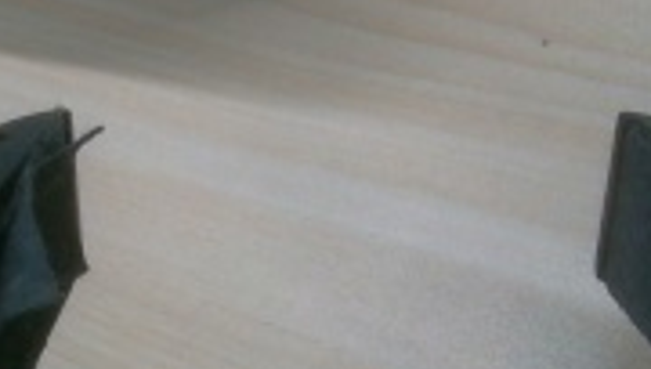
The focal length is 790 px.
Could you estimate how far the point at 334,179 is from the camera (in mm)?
167

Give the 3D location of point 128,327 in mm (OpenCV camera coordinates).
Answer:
(-42, 30, 168)

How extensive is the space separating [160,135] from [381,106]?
0.181 ft

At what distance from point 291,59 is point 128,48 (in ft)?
0.165

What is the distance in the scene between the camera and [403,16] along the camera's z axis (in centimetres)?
18.1

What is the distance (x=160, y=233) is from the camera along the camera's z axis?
0.578ft

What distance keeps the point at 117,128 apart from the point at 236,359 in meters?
0.071

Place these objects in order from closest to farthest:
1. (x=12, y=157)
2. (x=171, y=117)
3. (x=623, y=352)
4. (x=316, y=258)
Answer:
1. (x=12, y=157)
2. (x=623, y=352)
3. (x=316, y=258)
4. (x=171, y=117)

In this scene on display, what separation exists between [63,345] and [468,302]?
87mm

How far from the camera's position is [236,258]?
166 mm

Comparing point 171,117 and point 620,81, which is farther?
point 171,117

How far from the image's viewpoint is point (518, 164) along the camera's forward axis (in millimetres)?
155

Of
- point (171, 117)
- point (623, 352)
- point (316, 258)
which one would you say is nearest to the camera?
point (623, 352)

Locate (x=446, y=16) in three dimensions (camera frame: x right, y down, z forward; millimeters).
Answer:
(27, -38, 177)

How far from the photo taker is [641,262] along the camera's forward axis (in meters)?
0.095

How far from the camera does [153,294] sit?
16.9 cm

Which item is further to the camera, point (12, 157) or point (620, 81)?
point (620, 81)

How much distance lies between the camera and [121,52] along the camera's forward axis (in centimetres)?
20.7

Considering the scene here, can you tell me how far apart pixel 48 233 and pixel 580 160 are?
0.102m

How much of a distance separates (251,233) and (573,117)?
6.9cm

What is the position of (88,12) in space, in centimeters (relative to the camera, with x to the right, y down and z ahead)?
(-6.9, -5.0, 22.0)

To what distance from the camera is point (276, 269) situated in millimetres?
162

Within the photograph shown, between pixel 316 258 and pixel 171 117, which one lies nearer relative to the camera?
pixel 316 258
